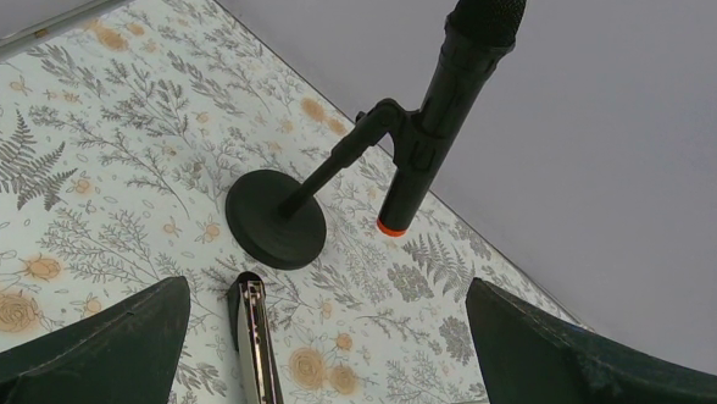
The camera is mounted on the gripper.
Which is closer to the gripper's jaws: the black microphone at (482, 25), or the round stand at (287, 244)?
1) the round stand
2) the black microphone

2

